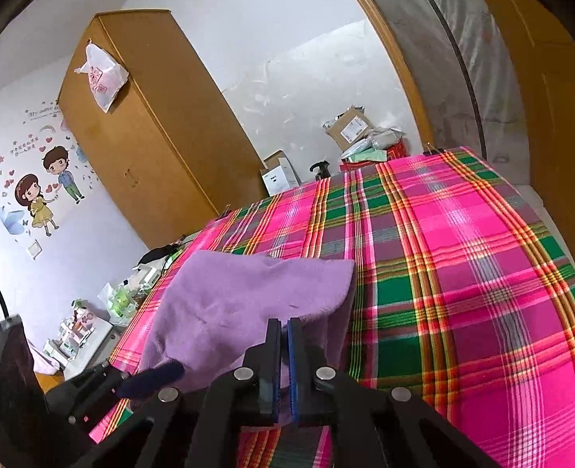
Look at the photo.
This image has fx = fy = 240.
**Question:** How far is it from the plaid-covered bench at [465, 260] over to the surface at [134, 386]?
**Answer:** 32.2 centimeters.

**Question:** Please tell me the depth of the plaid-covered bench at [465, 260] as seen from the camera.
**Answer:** 20.4 centimeters.

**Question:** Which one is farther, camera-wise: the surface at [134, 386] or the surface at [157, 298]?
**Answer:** The surface at [157, 298].

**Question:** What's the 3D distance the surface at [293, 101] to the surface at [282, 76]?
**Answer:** 16.0 centimeters.

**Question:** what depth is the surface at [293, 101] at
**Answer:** 120.7 centimeters.

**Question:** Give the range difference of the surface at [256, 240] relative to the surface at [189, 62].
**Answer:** -60.2 centimeters.

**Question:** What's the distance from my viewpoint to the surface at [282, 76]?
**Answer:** 112.5 centimeters.

